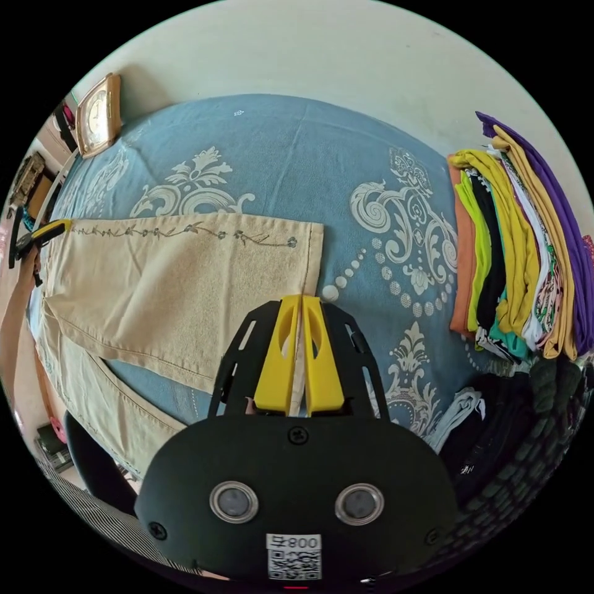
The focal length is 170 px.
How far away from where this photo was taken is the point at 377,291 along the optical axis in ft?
0.740

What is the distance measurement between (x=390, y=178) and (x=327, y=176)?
12.6 centimetres

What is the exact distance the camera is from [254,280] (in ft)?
0.702

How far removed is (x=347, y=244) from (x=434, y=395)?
287 millimetres

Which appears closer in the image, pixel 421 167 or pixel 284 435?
pixel 284 435

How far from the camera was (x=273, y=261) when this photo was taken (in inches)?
8.57

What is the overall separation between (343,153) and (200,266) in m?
0.312

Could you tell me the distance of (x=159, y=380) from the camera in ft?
0.625

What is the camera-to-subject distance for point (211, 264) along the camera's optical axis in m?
0.211

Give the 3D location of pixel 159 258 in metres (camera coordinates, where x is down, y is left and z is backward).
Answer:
(-0.066, 0.209, -0.203)

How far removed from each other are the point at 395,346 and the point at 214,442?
0.796 ft

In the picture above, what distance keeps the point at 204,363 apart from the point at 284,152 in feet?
1.165

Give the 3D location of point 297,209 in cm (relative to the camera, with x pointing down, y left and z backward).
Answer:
(-13.3, 0.4, -22.7)

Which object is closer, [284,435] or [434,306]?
[284,435]

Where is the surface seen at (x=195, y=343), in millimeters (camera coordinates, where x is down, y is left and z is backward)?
(53, 138, -202)

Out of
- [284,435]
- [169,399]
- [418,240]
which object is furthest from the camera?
[418,240]

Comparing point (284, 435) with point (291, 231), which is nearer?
point (284, 435)

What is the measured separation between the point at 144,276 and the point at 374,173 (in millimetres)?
420

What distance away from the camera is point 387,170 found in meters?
0.249

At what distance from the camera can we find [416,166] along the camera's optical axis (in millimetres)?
261

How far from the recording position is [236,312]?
0.686ft

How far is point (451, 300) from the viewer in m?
0.237

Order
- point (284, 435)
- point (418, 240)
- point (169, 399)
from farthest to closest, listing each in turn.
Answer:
point (418, 240) > point (169, 399) > point (284, 435)
